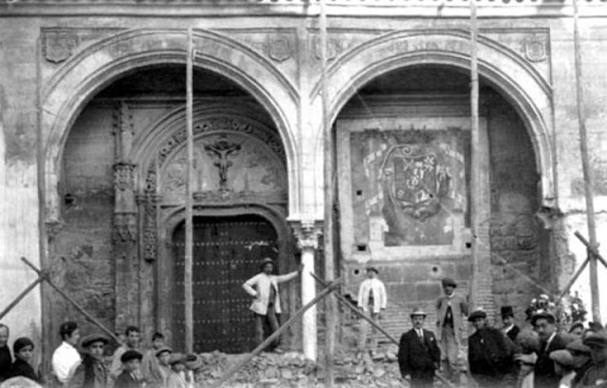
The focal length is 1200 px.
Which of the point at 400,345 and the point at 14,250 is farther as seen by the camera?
the point at 14,250

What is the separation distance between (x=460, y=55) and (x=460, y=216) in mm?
2543

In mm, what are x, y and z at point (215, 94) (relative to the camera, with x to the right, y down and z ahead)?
(-1223, -1387, 16797)

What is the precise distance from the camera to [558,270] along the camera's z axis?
1538 centimetres

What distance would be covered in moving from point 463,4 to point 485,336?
19.3ft

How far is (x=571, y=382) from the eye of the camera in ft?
26.6

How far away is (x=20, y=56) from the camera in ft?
49.3

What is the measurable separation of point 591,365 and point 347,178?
917 cm

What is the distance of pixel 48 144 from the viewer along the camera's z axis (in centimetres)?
1489

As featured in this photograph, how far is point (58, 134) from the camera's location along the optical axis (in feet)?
49.1

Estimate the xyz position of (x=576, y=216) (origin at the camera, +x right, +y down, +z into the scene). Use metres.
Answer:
(3.49, 0.28, 15.39)

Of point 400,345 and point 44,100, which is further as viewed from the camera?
point 44,100

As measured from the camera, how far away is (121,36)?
49.8 feet

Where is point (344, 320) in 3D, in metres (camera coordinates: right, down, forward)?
(0.56, 1.75, 16.59)

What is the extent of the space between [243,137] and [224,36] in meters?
2.04

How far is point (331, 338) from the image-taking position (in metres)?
13.3

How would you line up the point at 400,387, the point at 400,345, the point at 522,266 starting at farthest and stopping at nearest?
1. the point at 522,266
2. the point at 400,387
3. the point at 400,345

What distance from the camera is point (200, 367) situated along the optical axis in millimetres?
14242

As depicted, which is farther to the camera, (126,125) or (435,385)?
(126,125)

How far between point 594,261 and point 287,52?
466 centimetres

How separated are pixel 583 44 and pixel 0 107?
7.46 metres

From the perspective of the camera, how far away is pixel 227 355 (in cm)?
1506

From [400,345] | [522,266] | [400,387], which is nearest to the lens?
[400,345]
